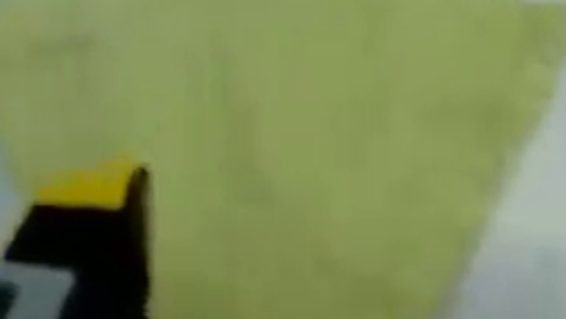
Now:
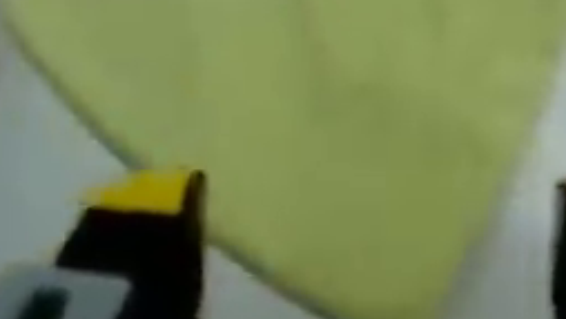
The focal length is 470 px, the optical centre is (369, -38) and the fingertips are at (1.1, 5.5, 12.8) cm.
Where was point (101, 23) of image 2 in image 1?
[47, 86]
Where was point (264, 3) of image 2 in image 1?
[198, 100]
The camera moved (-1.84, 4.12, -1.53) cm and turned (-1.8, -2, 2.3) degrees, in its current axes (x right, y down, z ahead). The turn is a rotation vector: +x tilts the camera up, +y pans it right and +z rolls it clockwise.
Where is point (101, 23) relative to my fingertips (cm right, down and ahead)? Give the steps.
Same point in image 1: (47, 86)
Lens distortion: too large to triangulate
Estimated depth ≈ 24.6 cm
Right of the camera ≈ -16.0 cm
Down from the camera ≈ 3.6 cm
Offset = (right, down, depth) - fingertips = (-16.0, 3.6, 24.6) - (1.1, 5.5, 12.8) = (-17.1, -1.9, 11.8) cm
Would closing now pinch that exact spot? no
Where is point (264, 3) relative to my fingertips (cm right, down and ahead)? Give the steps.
Same point in image 1: (198, 100)
Lens distortion: too large to triangulate
Estimated depth ≈ 22.5 cm
Right of the camera ≈ -5.2 cm
Down from the camera ≈ 2.0 cm
Offset = (right, down, depth) - fingertips = (-5.2, 2.0, 22.5) - (1.1, 5.5, 12.8) = (-6.3, -3.5, 9.7) cm
Would closing now pinch that exact spot? no
